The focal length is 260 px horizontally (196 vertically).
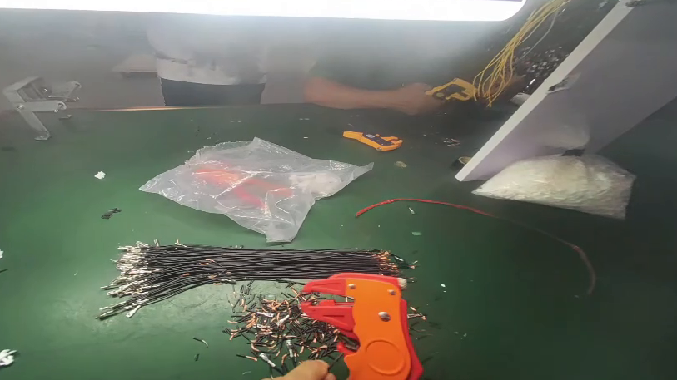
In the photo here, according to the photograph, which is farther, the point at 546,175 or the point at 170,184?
the point at 546,175

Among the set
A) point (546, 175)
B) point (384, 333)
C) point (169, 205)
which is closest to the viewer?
point (384, 333)

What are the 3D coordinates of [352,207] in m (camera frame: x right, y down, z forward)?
(0.019, 0.037, 0.437)

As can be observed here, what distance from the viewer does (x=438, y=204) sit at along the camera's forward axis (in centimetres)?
49.0

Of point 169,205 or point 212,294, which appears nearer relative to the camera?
point 212,294

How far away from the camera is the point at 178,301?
249mm

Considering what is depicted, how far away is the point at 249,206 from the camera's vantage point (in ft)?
1.157

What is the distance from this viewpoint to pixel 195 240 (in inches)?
12.57

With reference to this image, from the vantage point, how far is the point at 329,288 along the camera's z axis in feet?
0.642

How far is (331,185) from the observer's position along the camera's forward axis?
45.5cm

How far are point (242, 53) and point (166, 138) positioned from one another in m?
0.479

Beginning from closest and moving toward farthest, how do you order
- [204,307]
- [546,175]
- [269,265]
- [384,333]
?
[384,333] < [204,307] < [269,265] < [546,175]

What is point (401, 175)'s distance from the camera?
556 millimetres

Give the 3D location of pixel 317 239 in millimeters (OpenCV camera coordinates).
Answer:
(-30, 91, 366)

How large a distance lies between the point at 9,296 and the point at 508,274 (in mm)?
584

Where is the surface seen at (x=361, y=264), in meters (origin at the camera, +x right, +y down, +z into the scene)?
(0.026, 0.121, 0.339)

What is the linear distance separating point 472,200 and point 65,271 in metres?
0.610

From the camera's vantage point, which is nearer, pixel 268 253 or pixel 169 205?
pixel 268 253

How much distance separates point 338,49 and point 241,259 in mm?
781

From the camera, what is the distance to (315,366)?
0.494 ft

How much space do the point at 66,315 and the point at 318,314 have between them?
26.6 centimetres

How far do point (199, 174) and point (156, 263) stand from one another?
0.165 metres

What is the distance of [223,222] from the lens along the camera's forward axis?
35.8 centimetres
